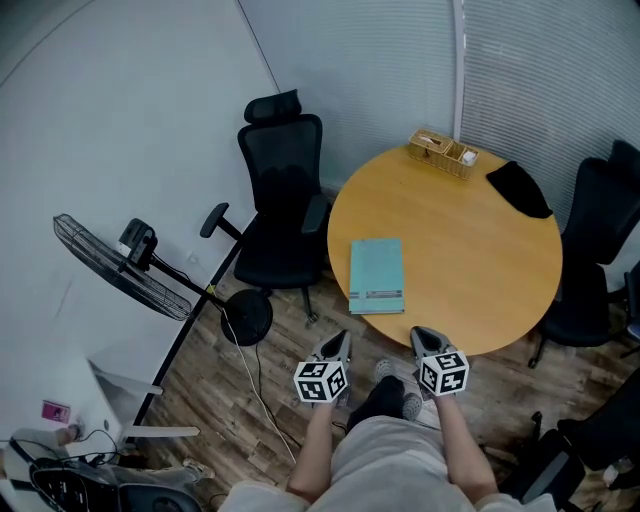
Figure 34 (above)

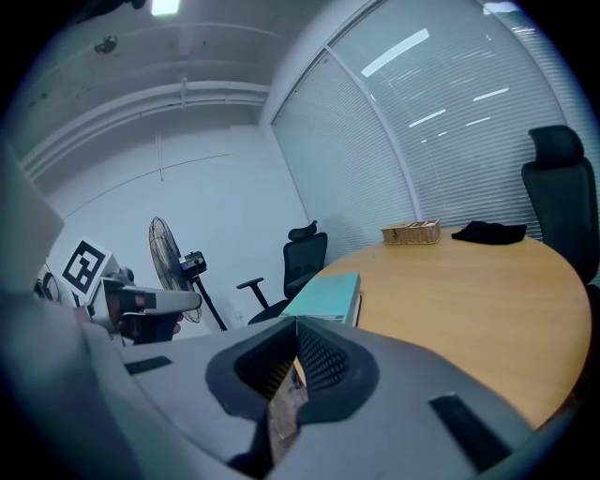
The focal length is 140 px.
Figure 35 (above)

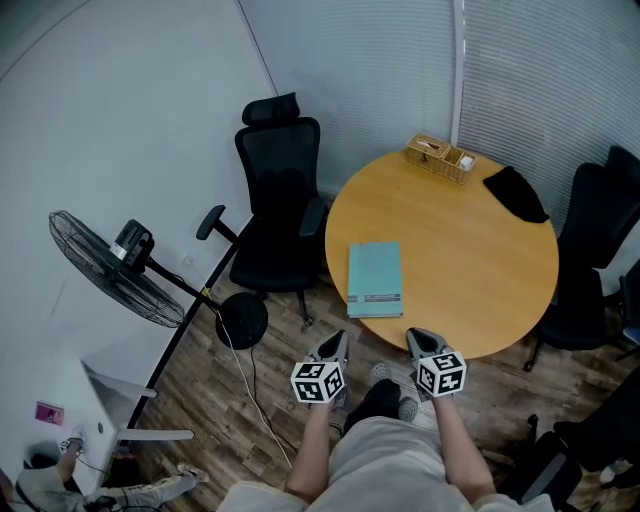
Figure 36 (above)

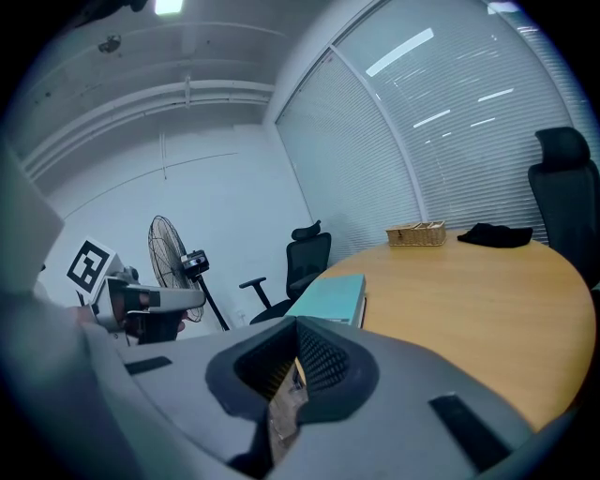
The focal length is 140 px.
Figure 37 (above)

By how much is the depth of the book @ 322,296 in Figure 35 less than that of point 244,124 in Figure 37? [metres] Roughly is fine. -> 1.1 metres
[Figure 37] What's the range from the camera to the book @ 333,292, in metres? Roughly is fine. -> ~0.4 metres
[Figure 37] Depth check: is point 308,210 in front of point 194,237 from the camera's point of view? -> no
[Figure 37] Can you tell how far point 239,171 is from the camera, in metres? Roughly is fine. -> ~1.4 metres
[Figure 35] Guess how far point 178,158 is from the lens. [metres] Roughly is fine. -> ~1.1 metres
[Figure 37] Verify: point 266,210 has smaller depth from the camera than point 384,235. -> no
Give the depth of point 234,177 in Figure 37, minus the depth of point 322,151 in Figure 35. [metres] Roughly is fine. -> 0.3 metres
